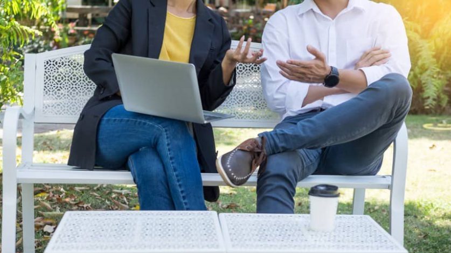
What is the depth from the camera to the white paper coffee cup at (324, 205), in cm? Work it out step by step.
Edge pixels: (324, 184), (324, 231)
True span parallel to the image plane ≈ 13.9 cm
Span in the image = 231 − 184 = 47 px
Focal length ≈ 630 px
Depth = focal length × true span ÷ span in the image = 630 × 13.9 ÷ 47 = 186.3 cm
